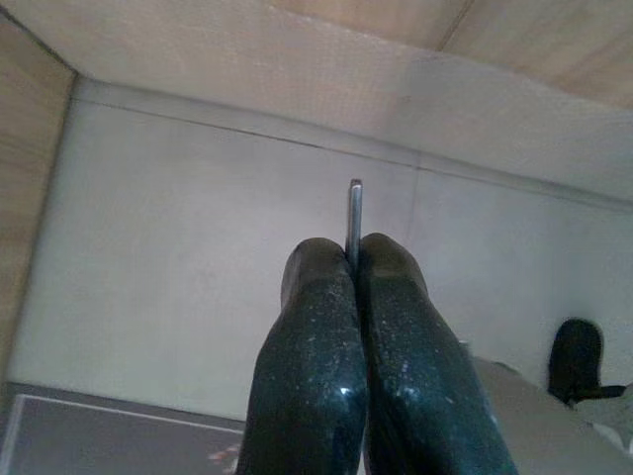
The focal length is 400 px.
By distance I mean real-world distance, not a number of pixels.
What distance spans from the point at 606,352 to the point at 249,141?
69.0cm

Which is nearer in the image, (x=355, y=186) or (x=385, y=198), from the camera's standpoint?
(x=355, y=186)

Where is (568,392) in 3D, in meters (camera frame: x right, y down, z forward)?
(0.388, 0.246, 0.624)

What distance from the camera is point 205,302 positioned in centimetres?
63.3

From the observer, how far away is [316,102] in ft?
1.727

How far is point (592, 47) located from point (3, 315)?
779mm

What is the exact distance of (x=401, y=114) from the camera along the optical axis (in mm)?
513

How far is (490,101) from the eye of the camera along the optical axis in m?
0.437

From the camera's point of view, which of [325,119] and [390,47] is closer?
[390,47]

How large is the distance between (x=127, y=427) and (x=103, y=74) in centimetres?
53.5

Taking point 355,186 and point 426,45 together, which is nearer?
point 355,186

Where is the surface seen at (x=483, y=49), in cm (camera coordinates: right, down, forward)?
(14.6, -16.6, 35.8)

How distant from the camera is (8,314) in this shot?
592 millimetres

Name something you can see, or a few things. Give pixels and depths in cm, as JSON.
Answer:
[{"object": "thin metal utensil handle", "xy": [354, 209], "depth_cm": 8.8}]

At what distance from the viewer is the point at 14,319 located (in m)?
0.607

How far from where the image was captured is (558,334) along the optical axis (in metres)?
0.658

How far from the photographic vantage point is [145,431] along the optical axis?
0.619 metres

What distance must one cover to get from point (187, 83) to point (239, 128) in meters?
0.119
